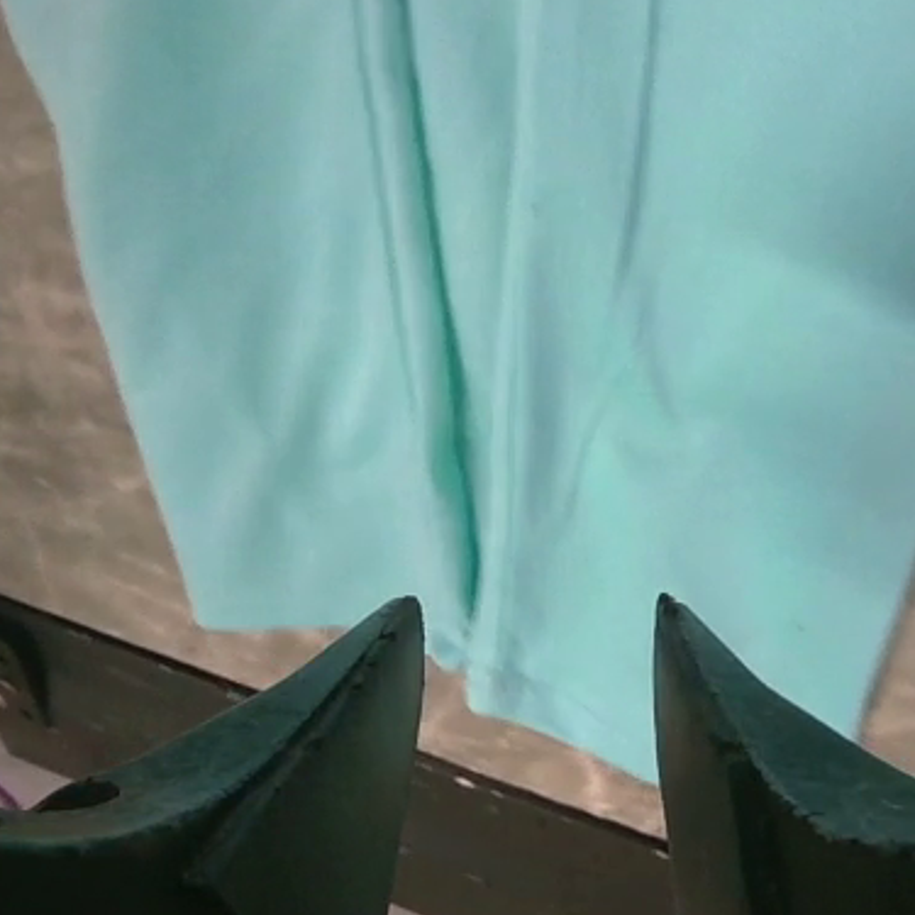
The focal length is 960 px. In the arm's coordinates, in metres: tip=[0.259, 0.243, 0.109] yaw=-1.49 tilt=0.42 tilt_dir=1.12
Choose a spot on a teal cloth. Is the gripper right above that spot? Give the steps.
Teal cloth: at (552, 274)
Where the gripper would land: (703, 335)
Offset right in the picture ≈ -0.037 m
Offset up in the picture ≈ 0.009 m
Picture right, in the arm's axes = (cos(yaw), sin(yaw)) = (cos(-1.49), sin(-1.49)) = (0.081, -0.997)
Picture up, in the arm's axes = (-sin(yaw), cos(yaw)) = (0.997, 0.081)
Move = offset right · picture right + offset up · picture up = -0.037 · (0.081, -0.997) + 0.009 · (0.997, 0.081) = (0.006, 0.038) m
Target = tip + move = (0.259, 0.243) + (0.006, 0.038) = (0.265, 0.281) m
Distance to move = √(0.006² + 0.038²) = 0.038 m
Lined up (within 0.02 m)? 0.038 ≥ 0.02, so no
